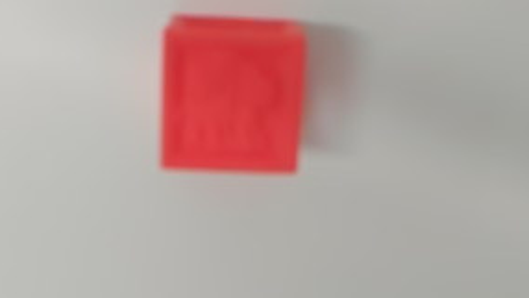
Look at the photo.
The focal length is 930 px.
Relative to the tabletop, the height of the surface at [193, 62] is 5 cm.
